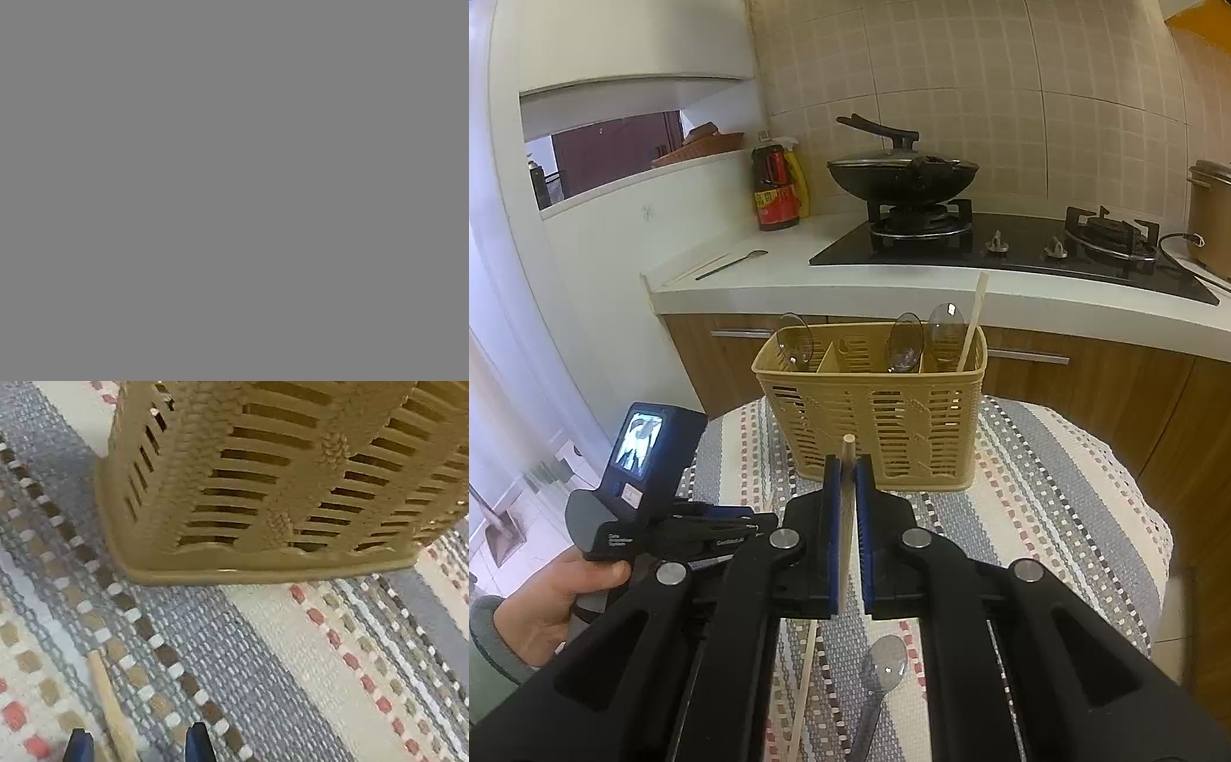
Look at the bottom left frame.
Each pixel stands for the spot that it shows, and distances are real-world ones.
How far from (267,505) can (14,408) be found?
0.14 m

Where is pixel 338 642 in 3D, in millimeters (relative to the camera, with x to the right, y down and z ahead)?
(47, 30, 182)

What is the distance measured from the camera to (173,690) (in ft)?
0.46

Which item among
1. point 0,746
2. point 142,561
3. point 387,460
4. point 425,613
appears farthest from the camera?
point 425,613

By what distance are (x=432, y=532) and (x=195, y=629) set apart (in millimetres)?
143

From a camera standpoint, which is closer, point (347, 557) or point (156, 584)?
point (156, 584)

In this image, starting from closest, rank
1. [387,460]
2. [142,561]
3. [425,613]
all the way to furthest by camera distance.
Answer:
[387,460]
[142,561]
[425,613]

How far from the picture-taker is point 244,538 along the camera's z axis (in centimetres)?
15.3

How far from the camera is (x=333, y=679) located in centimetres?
17.1

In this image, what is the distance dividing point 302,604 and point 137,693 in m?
0.09

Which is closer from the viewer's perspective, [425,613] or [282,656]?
[282,656]

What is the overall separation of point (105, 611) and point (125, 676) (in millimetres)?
26

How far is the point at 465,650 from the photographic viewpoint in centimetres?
22.5

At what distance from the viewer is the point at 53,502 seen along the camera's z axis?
16.2cm

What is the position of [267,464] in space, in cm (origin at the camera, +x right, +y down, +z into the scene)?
(1.1, -3.2, 12.1)

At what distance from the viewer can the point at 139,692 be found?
0.13 m

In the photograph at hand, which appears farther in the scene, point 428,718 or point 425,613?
point 425,613

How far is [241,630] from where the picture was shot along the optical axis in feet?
0.54

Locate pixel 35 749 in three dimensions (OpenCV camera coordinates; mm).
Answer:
(-61, 55, 109)

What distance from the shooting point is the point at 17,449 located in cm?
16.9

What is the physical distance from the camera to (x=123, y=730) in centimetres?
12.5

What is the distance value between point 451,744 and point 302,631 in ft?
0.35

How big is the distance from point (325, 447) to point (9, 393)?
168 millimetres
